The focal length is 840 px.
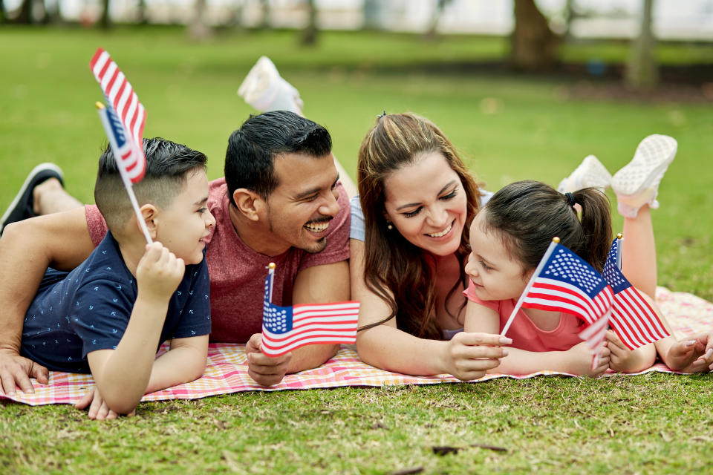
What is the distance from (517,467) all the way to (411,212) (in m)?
1.44

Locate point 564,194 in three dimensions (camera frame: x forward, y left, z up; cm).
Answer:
(388, -97, 20)

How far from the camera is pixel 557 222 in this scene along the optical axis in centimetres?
358

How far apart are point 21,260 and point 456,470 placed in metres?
2.20

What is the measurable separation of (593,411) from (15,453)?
2.08 m

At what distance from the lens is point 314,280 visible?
3914mm

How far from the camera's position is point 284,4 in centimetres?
4731

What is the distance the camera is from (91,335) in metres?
3.17

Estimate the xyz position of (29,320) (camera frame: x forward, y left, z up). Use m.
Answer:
(3.69, 1.44, -0.37)

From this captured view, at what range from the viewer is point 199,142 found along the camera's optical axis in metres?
10.1

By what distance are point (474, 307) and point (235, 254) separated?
1150mm

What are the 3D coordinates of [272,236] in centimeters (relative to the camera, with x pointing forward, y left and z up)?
(383, 38, 1)

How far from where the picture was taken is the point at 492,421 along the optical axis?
122 inches

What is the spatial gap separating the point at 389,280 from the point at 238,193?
82 cm

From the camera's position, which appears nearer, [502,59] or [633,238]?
[633,238]

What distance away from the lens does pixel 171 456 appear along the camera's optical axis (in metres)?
2.77

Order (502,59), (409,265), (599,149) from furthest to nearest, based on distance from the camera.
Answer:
(502,59), (599,149), (409,265)

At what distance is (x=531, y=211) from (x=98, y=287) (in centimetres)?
180

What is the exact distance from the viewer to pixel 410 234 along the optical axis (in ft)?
12.6

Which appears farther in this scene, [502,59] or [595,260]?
[502,59]

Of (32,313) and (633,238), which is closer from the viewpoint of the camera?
(32,313)

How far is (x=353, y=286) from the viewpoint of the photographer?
13.0 ft

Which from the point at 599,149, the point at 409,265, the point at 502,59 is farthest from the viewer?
the point at 502,59
